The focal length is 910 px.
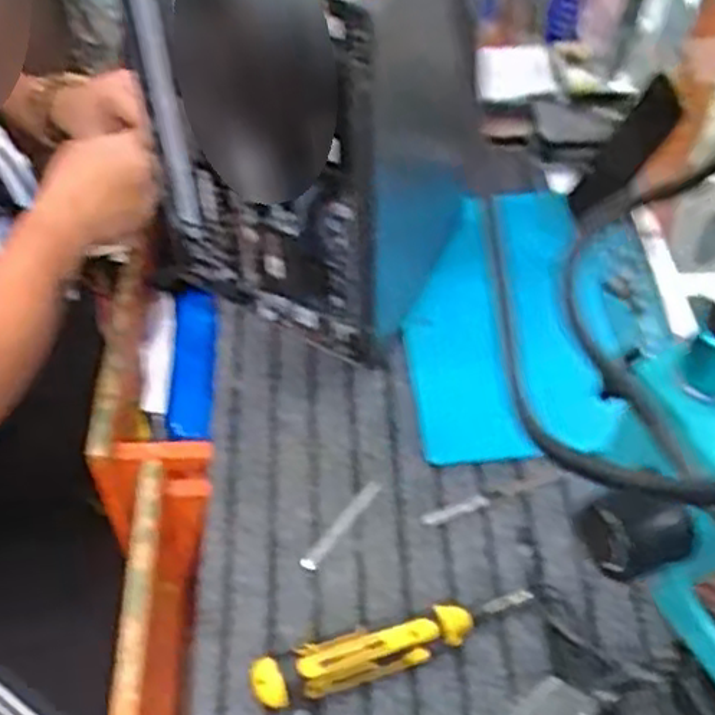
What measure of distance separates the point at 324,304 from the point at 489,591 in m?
0.302

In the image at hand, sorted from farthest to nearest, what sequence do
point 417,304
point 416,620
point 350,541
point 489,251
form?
point 489,251 > point 417,304 > point 350,541 > point 416,620

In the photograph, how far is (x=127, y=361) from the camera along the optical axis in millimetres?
885

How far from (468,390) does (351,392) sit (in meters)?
0.109

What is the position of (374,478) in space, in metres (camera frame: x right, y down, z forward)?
(0.015, 0.105, 0.778)

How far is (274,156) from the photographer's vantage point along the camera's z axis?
0.757 metres

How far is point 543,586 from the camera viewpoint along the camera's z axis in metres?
0.688

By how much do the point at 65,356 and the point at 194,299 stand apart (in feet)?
0.529

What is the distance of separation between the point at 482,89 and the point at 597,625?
2.438 ft

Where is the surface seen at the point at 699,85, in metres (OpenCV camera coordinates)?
(0.381, -0.301, 1.067)

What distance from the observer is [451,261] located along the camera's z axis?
100.3 centimetres

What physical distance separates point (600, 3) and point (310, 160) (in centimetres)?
60.4

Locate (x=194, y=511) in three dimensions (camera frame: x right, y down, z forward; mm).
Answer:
(-143, 135, 782)

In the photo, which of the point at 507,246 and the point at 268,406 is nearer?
the point at 268,406

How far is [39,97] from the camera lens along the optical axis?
1.063m

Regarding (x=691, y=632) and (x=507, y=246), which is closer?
(x=691, y=632)

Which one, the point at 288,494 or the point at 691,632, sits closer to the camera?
the point at 691,632

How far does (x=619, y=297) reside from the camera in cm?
96.0

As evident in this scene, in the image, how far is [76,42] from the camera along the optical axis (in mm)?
2346

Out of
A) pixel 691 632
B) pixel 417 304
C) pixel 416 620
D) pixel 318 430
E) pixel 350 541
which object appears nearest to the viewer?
pixel 691 632

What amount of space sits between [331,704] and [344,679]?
2.1 centimetres

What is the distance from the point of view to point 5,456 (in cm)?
100.2

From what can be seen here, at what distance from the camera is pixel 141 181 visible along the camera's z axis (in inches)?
34.83
